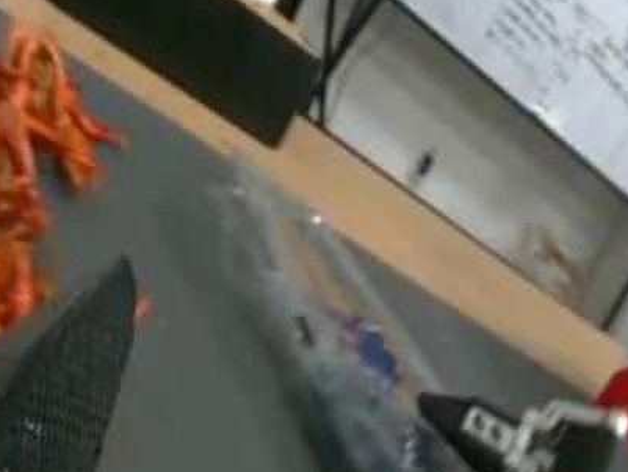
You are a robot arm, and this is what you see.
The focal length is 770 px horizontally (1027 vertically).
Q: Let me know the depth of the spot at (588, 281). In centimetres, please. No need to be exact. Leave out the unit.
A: 325
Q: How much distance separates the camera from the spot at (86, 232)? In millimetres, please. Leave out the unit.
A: 400
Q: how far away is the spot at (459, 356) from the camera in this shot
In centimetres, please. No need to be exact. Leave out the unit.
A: 60
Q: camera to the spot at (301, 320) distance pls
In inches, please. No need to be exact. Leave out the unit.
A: 17
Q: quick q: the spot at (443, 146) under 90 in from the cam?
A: no
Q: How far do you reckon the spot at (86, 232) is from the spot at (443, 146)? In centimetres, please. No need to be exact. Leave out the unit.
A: 269
